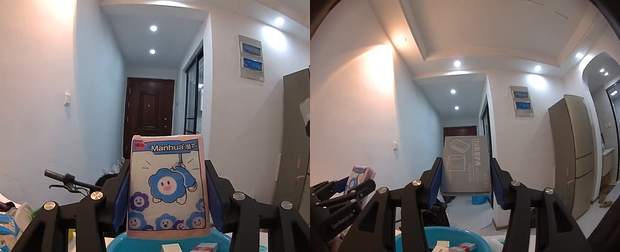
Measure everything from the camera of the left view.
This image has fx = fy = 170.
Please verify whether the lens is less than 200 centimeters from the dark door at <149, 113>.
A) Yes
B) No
B
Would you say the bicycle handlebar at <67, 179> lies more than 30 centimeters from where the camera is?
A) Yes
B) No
A
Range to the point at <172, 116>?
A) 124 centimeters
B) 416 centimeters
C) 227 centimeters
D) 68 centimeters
B
